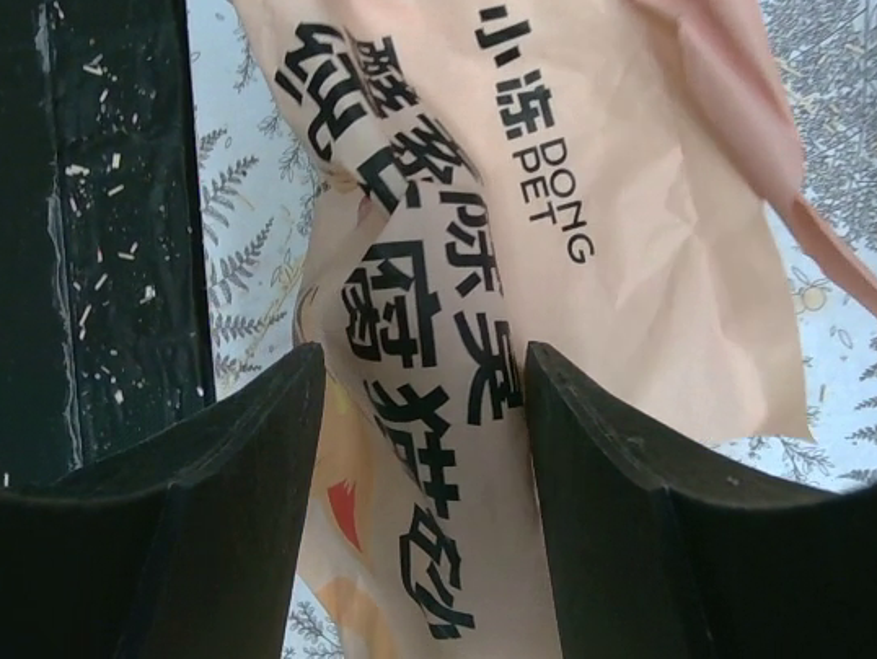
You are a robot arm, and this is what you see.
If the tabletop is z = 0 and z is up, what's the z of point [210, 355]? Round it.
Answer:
0 inches
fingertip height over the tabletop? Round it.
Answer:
5 inches
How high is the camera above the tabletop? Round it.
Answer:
11 inches
